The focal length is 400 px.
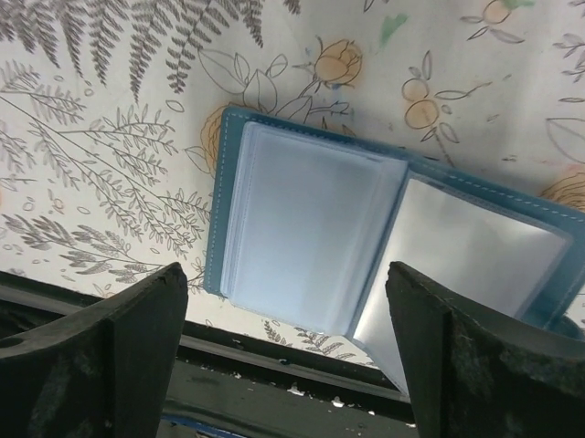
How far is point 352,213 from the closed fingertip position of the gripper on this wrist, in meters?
0.042

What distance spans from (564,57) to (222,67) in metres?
0.130

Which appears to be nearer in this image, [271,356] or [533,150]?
[533,150]

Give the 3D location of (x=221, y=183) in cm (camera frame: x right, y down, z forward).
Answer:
(-3.3, -1.7, 18.7)

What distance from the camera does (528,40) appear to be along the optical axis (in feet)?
0.458

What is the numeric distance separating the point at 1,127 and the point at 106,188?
0.221 feet

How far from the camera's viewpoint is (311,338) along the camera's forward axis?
22.2cm

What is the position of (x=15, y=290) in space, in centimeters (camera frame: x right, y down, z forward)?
(-19.5, 5.0, 27.2)

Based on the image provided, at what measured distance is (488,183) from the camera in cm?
14.8

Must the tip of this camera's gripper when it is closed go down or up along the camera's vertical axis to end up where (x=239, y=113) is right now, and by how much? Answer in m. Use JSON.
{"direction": "up", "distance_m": 0.066}

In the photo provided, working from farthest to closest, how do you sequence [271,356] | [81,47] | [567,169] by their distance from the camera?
1. [271,356]
2. [81,47]
3. [567,169]

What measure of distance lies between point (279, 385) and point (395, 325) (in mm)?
132

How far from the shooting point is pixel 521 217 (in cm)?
14.2

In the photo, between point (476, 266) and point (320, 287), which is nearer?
point (476, 266)

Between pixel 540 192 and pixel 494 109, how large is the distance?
1.56 inches

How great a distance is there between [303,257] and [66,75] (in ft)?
0.474

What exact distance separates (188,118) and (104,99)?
45 mm

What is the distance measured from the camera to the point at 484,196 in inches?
5.90

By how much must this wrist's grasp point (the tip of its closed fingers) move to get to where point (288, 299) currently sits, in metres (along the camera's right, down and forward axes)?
(0.000, 0.020, 0.047)

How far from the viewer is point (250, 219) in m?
0.185

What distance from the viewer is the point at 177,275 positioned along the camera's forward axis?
0.138 meters

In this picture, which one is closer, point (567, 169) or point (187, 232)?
point (567, 169)

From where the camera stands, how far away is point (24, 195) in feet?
0.754

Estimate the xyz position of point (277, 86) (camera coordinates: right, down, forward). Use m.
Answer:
(-0.006, -0.056, 0.168)

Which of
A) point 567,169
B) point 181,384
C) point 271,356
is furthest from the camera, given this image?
point 181,384

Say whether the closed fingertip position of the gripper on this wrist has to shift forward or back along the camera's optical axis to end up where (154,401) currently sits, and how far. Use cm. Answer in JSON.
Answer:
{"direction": "back", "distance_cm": 3.7}

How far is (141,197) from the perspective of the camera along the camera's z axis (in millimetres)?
209
